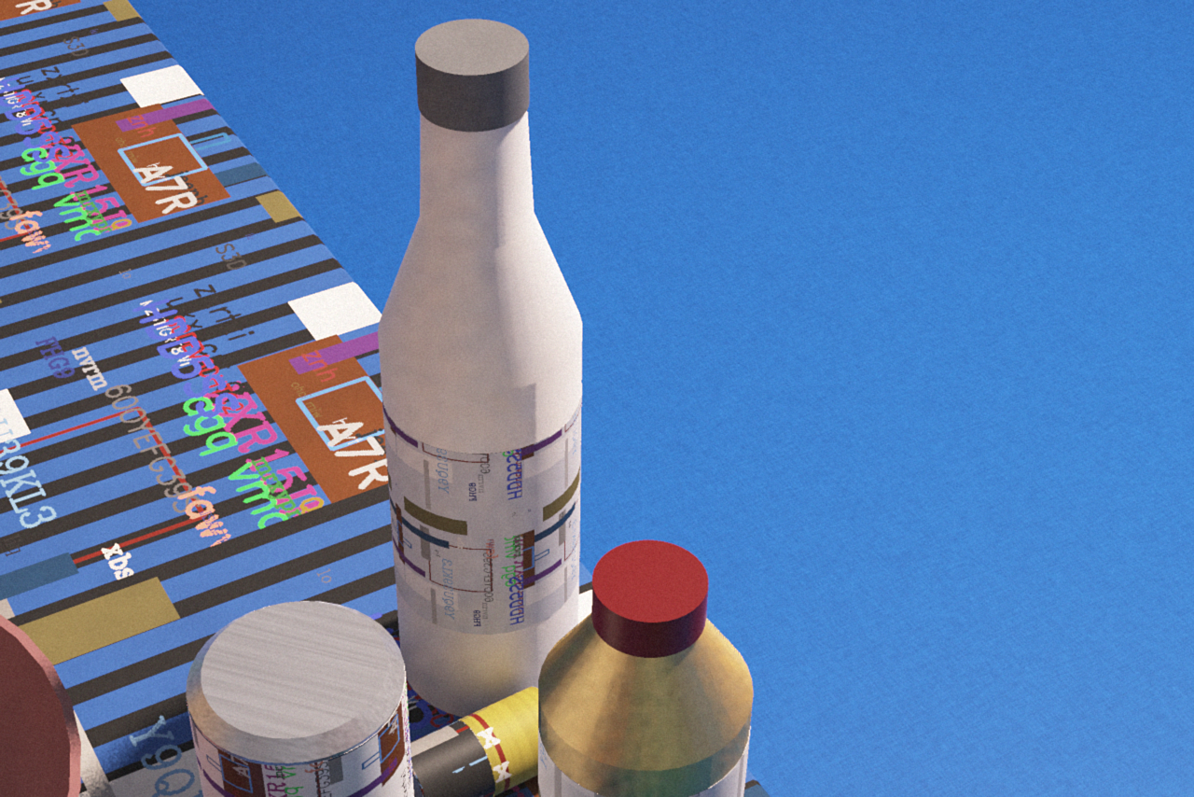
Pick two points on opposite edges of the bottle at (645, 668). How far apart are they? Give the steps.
Physical size: about 5.5 cm
Edge pixels: (541, 668), (747, 668)
Apparent size = 747 - 541 = 206 px
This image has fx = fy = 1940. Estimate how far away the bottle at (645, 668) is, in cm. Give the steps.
Depth = focal length * physical size / apparent size = 1940 * 5.5 / 206 = 51.8 cm
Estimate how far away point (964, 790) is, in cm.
156.4
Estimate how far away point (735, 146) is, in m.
2.310
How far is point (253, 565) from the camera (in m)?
0.689
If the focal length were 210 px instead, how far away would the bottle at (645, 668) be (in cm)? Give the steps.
Depth = focal length * physical size / apparent size = 210 * 5.5 / 206 = 5.6 cm
